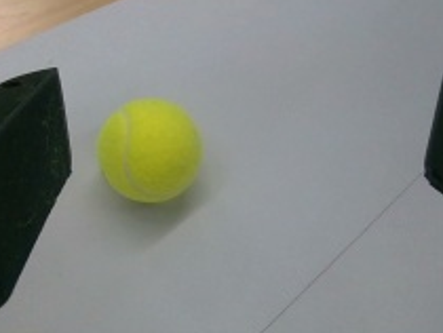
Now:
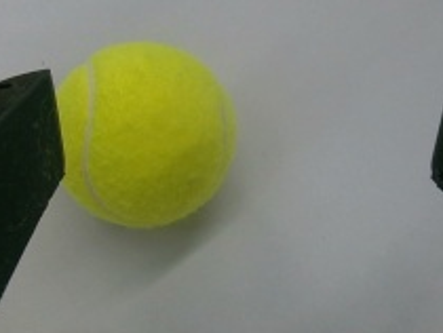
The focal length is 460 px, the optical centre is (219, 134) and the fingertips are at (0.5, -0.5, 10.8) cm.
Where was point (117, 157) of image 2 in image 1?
[142, 152]
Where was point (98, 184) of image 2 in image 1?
[132, 169]
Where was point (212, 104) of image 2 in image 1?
[190, 128]
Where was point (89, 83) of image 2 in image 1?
[124, 117]
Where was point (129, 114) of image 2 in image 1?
[148, 130]
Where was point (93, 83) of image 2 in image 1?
[126, 117]
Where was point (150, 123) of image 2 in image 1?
[159, 134]
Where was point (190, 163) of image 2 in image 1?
[181, 156]
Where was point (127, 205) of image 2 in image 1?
[148, 180]
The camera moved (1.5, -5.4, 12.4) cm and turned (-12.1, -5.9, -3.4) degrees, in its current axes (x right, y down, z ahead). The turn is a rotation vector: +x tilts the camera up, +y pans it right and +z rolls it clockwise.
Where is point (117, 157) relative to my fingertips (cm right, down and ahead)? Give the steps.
In image 1: (142, 152)
Lens distortion: small
With the camera's turn undone = (142, 152) rotated by (12.1, 5.9, 3.4) degrees = (191, 51)
Parallax in y = 51 - 157 = -106 px
Pixels from centre = 51 - 134 = -83 px
Depth = (focal length · move down - pixels from centre · move ahead) / parallax = (460 · (-5.4) - (-83) · 12.4) / (-106) = (-2484 - (-1029.2)) / (-106) = -1454.8 / (-106) = 13.7 cm
Right of the camera = (x - centre x) · depth / focal length = (117 - 219) · 13.7 / 460 = -3.0 cm
Down from the camera = (y - centre y) · depth / focal length = (157 - 134) · 13.7 / 460 = 0.7 cm
Offset = (right, down, depth) - fingertips = (-3.0, 0.7, 13.7) - (0.5, -0.5, 10.8) = (-3.5, 1.2, 2.9) cm
Between the fingers? no
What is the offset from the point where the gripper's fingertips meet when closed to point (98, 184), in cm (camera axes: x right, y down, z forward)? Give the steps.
In image 1: (132, 169)
Lens distortion: small
With the camera's turn undone = (132, 169) rotated by (12.1, 5.9, 3.4) degrees = (181, 68)
Parallax in y = 68 - 184 = -116 px
Pixels from centre = 68 - 134 = -66 px
Depth = (focal length · move down - pixels from centre · move ahead) / parallax = (460 · (-5.4) - (-66) · 12.4) / (-116) = (-2484 - (-818.4)) / (-116) = -1665.6 / (-116) = 14.4 cm
Right of the camera = (x - centre x) · depth / focal length = (98 - 219) · 14.4 / 460 = -3.8 cm
Down from the camera = (y - centre y) · depth / focal length = (184 - 134) · 14.4 / 460 = 1.6 cm
Offset = (right, down, depth) - fingertips = (-3.8, 1.6, 14.4) - (0.5, -0.5, 10.8) = (-4.3, 2.1, 3.6) cm
Between the fingers? no
